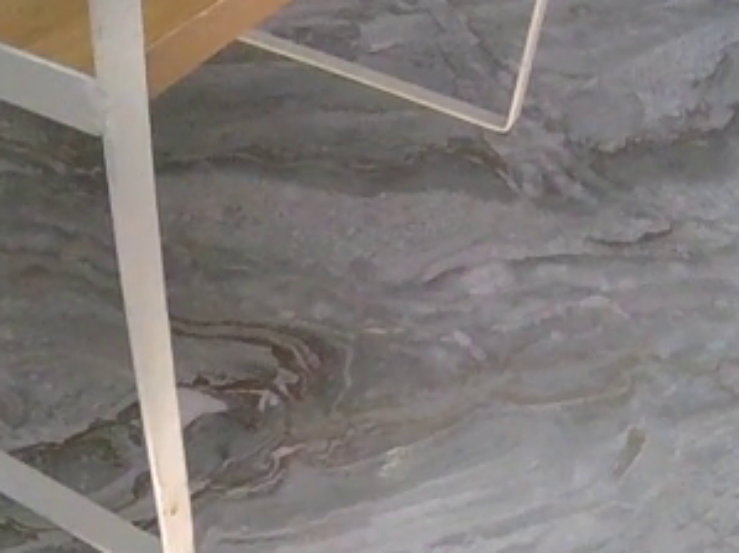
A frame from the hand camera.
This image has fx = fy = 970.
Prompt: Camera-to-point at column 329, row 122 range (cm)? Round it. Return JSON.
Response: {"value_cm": 46}

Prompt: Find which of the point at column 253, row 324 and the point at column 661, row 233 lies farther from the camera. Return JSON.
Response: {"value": "point at column 661, row 233"}

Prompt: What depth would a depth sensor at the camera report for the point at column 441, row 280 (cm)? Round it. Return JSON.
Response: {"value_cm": 38}

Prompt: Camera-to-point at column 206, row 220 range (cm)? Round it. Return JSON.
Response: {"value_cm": 40}

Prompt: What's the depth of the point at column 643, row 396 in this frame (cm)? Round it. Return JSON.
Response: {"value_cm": 35}

